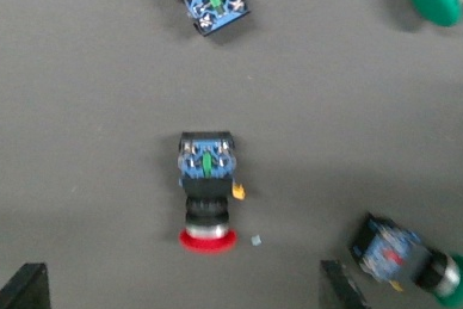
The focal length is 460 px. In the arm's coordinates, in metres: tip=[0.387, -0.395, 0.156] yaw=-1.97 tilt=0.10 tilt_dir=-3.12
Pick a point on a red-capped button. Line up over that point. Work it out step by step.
Red-capped button: pixel (208, 197)
Spot straight below the gripper: (190, 177)
Error right in the image ≈ 0.012 m
Error up in the image ≈ -0.015 m
Image right, in the arm's axes = (cos(yaw), sin(yaw)) = (cos(-1.97), sin(-1.97)) = (-0.389, -0.921)
Image up, in the arm's axes = (-sin(yaw), cos(yaw)) = (0.921, -0.389)
Move = error right × image right + error up × image up = 0.012 × (-0.389, -0.921) + (-0.015) × (0.921, -0.389) = (-0.018, -0.005) m
New position = tip + move = (0.387, -0.395) + (-0.018, -0.005) = (0.369, -0.400) m
Length of the move = √((-0.018)² + (-0.005)²) = 0.019 m
Lined up before moving (within 0.02 m)? 0.019 < 0.02, so yes
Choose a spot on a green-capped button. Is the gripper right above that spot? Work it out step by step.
Green-capped button: pixel (438, 0)
Spot straight below the gripper: (190, 177)
Error right in the image ≈ 0.158 m
Error up in the image ≈ 0.108 m
Image right, in the arm's axes = (cos(yaw), sin(yaw)) = (cos(-1.97), sin(-1.97)) = (-0.389, -0.921)
Image up, in the arm's axes = (-sin(yaw), cos(yaw)) = (0.921, -0.389)
Move = error right × image right + error up × image up = 0.158 × (-0.389, -0.921) + 0.108 × (0.921, -0.389) = (0.038, -0.188) m
New position = tip + move = (0.387, -0.395) + (0.038, -0.188) = (0.425, -0.583) m
Length of the move = √(0.038² + (-0.188)²) = 0.192 m
Lined up (within 0.02 m)? 0.192 ≥ 0.02, so no
